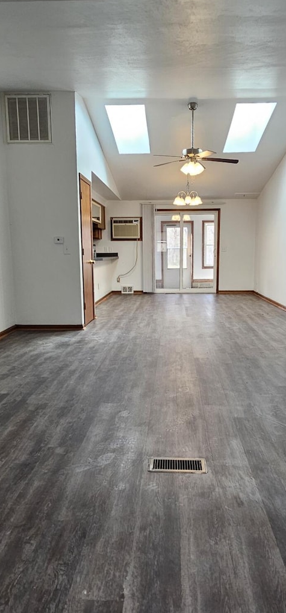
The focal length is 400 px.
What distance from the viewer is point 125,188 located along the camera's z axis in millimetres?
9033

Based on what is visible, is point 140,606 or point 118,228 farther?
point 118,228

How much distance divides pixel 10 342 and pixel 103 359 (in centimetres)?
153

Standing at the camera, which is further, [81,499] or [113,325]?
[113,325]

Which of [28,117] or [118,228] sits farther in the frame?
[118,228]

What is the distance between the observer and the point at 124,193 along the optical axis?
9290mm

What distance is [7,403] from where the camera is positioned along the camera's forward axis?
303 centimetres

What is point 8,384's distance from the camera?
11.3ft

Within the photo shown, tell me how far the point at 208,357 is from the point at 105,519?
2715mm

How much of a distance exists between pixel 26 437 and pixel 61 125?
4.32m

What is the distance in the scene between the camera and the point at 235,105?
6.20 m

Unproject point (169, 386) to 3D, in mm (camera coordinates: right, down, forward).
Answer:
(227, 678, 3325)

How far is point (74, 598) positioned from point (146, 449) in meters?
1.03

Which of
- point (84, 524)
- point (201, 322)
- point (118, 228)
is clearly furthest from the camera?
point (118, 228)

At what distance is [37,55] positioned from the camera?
4.03 meters

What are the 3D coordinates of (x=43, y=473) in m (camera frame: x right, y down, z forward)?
(-0.52, 0.88, 2.06)

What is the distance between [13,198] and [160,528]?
4941mm

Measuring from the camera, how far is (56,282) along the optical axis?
564cm

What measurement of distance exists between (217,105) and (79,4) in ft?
12.0

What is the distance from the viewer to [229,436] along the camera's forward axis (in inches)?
95.2

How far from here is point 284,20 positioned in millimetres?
3272

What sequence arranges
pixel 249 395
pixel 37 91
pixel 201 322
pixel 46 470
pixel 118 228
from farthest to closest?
pixel 118 228 → pixel 201 322 → pixel 37 91 → pixel 249 395 → pixel 46 470

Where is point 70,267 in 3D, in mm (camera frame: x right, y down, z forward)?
(-1006, -540, 5596)
